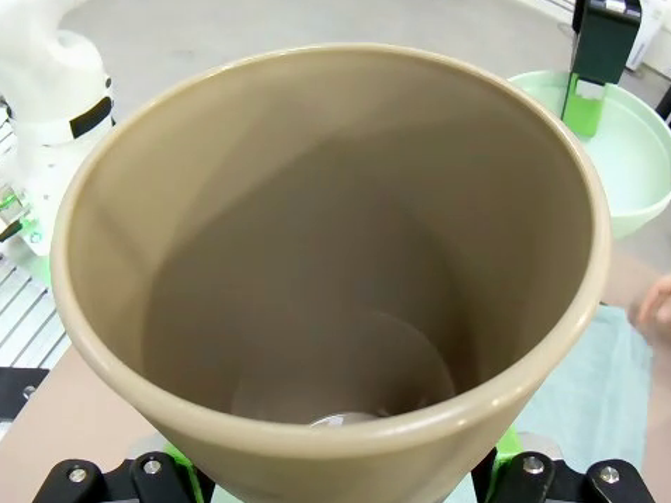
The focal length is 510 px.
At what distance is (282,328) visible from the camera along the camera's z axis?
151 mm

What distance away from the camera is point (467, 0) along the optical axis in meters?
3.073

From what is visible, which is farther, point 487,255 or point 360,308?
point 360,308

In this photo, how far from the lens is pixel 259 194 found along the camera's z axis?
0.125 m

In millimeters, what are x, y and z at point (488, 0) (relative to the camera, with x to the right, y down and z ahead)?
(1070, -1752, 3158)

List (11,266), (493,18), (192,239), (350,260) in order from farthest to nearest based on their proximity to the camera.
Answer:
(493,18), (11,266), (350,260), (192,239)

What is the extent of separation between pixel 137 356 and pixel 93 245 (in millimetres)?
24

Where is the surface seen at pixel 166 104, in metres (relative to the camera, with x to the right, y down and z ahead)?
(-0.035, -0.030, 0.099)

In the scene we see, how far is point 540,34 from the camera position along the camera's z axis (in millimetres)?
2988

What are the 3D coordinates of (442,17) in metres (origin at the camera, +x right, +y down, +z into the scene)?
(0.643, -1.409, 2.806)

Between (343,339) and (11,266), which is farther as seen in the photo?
(11,266)

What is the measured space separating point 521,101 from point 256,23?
2.577 metres

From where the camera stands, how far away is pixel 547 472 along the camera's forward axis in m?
0.094

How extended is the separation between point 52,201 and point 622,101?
551mm

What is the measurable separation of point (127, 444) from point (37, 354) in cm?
24.3

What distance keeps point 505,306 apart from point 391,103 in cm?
5.4

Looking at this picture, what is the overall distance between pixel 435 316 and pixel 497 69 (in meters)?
2.722

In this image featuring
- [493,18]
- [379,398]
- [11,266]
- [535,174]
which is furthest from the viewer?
[493,18]

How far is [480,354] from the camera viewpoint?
0.419 ft

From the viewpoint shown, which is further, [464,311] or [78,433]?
[78,433]

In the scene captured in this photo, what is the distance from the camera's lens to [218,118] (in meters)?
0.109

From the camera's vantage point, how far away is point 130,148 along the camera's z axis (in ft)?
0.309

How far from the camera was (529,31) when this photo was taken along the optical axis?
9.755ft
